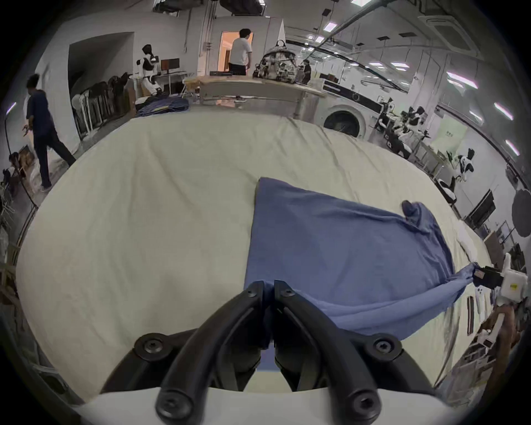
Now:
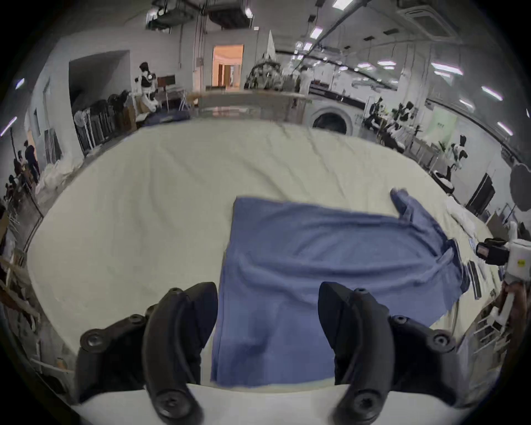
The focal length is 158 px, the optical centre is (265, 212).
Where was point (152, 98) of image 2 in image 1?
[153, 81]
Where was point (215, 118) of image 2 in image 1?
[219, 109]
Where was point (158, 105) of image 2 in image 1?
[159, 89]
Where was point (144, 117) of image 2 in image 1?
[144, 100]
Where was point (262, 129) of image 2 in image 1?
[273, 127]
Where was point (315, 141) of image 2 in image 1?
[333, 148]
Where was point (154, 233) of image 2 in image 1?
[139, 291]
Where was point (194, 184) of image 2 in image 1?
[187, 213]
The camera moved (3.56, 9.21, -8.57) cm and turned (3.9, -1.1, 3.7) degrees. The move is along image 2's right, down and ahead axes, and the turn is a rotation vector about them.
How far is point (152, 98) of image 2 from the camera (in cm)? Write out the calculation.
Match in image 1: (153, 81)
Lens distortion: too large to triangulate
Depth by eye ≈ 217.0 cm
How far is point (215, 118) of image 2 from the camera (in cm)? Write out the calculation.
Match in image 1: (219, 109)
Lens distortion: too large to triangulate
Depth by eye ≈ 76.8 cm
